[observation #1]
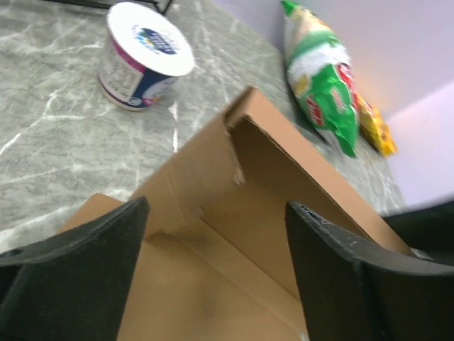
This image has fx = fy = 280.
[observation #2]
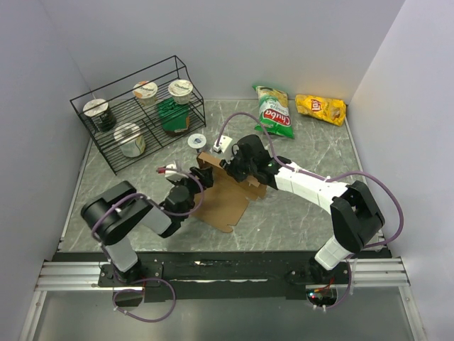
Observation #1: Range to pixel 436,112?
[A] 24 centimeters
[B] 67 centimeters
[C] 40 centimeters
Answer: B
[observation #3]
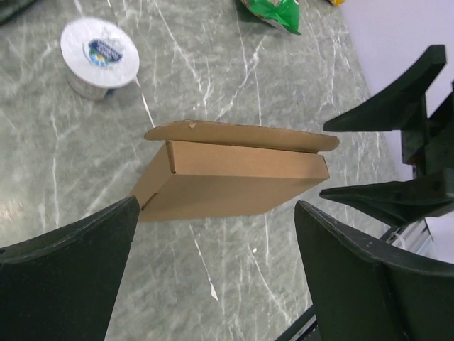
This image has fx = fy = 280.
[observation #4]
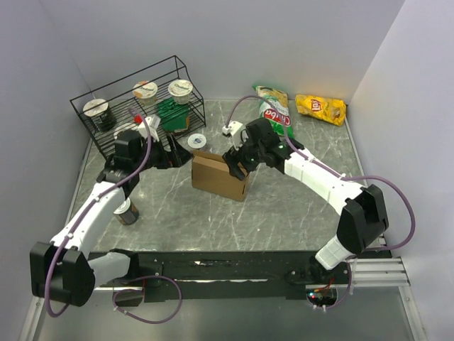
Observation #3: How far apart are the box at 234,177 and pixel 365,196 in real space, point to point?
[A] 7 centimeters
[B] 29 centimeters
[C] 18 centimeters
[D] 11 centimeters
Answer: D
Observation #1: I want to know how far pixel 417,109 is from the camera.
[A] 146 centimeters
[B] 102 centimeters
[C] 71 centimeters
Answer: C
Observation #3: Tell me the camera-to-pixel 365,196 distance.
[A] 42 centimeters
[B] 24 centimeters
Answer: B
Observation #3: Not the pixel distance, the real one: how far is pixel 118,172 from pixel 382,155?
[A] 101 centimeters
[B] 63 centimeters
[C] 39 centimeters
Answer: B
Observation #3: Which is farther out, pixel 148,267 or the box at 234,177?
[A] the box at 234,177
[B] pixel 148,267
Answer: B
